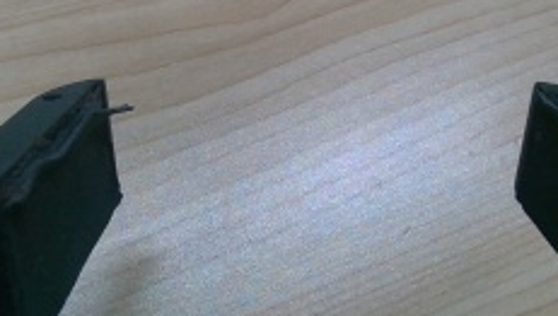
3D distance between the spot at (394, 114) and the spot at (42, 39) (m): 0.105
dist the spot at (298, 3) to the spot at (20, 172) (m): 0.119
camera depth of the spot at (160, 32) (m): 0.156
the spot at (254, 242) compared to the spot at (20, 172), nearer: spot at (20, 172)
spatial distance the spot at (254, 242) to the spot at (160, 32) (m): 0.071
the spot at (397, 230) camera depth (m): 0.138
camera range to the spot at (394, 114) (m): 0.155
